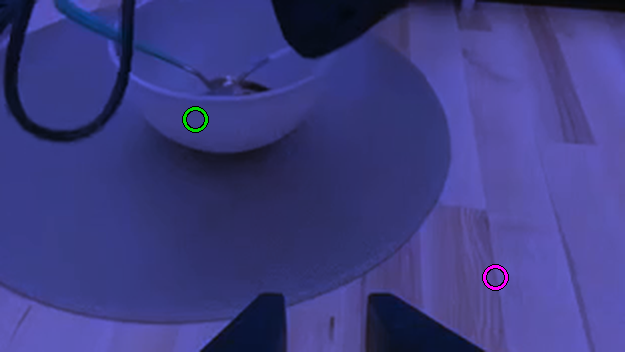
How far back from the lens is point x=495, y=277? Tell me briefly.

Judging by eye, point x=495, y=277 is 0.385 metres from the camera.

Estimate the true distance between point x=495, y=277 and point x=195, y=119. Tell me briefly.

Point x=495, y=277 and point x=195, y=119 sit about 0.201 metres from each other.

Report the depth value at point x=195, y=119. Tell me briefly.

Point x=195, y=119 is at a depth of 0.389 metres.

